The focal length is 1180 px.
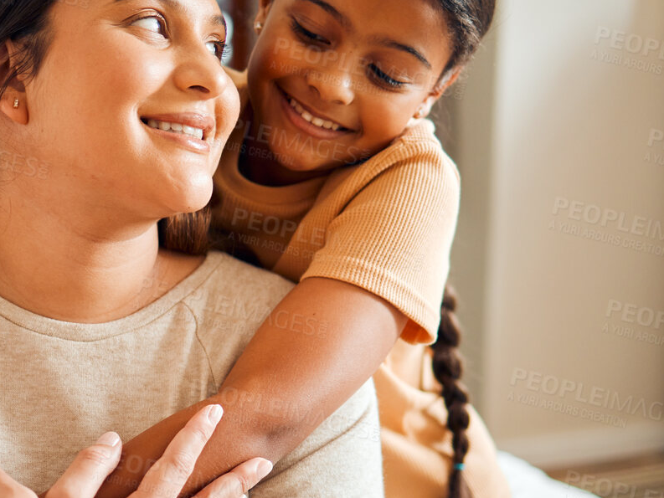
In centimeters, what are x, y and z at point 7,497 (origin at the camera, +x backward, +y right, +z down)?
(-86, -24, 19)

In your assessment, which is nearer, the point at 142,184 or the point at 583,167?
the point at 142,184

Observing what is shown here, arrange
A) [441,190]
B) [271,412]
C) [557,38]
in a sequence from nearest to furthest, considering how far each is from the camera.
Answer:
[271,412], [441,190], [557,38]

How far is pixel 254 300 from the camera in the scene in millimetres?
1151

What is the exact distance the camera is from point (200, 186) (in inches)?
40.3

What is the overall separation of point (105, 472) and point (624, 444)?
2962 mm

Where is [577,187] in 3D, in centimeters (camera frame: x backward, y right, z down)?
(-340, 68, -17)

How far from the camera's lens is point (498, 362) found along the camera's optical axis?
341 cm

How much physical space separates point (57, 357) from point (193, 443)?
173mm

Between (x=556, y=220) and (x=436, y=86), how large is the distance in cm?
205

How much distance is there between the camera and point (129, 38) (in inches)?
40.2

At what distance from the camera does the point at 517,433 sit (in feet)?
11.5

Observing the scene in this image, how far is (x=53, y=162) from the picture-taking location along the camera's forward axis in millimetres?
1032

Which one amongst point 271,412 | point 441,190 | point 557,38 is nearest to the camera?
point 271,412

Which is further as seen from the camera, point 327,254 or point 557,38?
point 557,38

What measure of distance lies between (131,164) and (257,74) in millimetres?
434

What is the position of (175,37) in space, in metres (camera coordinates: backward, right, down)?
(-1.06, -0.14, -0.19)

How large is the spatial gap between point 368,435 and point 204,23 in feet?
1.34

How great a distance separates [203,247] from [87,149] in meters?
0.24

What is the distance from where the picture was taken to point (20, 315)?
3.43 ft

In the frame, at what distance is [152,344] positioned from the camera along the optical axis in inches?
42.3

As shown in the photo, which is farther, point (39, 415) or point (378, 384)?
point (378, 384)

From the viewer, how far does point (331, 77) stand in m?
1.32
